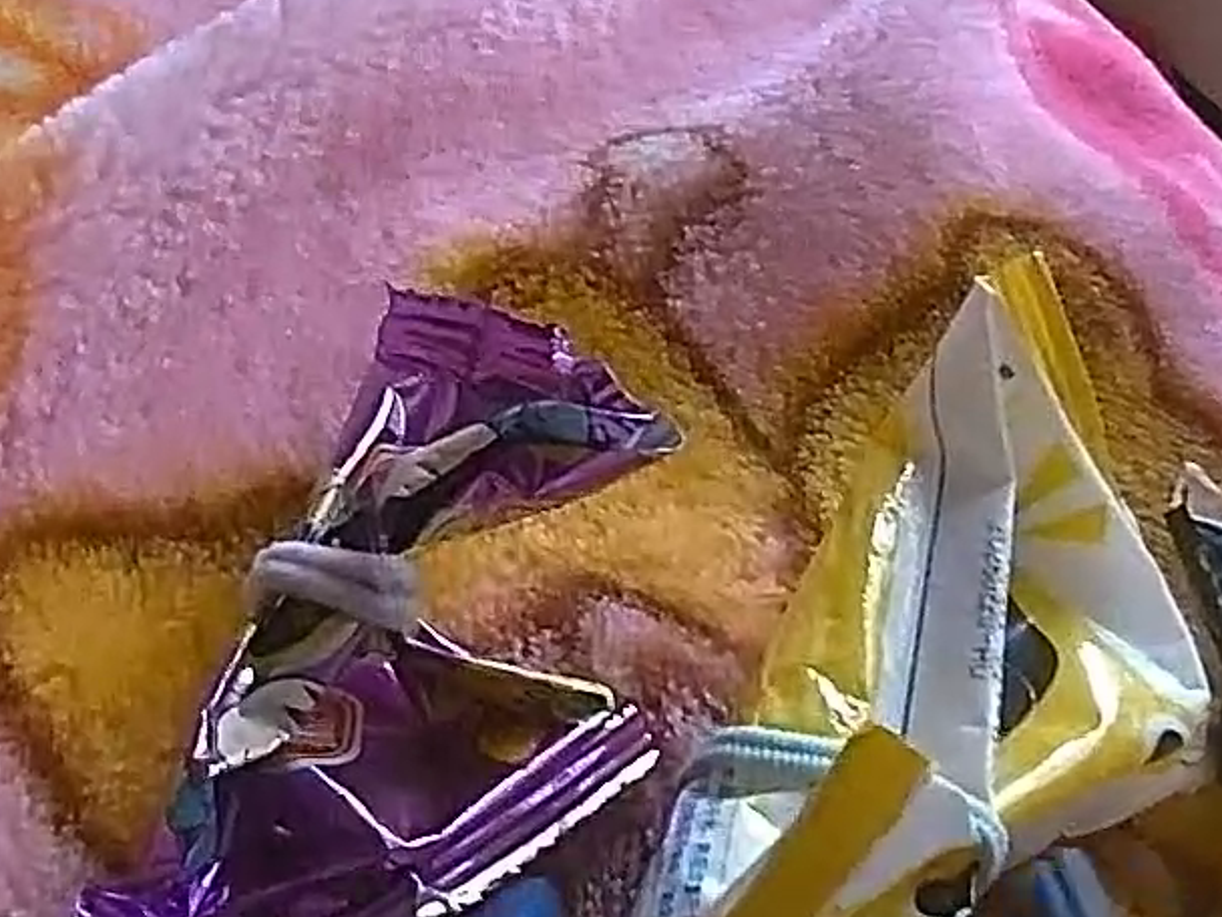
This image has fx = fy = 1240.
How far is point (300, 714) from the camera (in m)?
0.103
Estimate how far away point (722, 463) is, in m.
0.173
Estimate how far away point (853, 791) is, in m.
0.100
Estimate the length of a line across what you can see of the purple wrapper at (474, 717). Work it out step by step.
True size: about 4.1 cm
Edge pixels: (248, 601), (623, 795)
Size in the image = sqrt((623 - 248)^2 + (795 - 601)^2) = 422 px
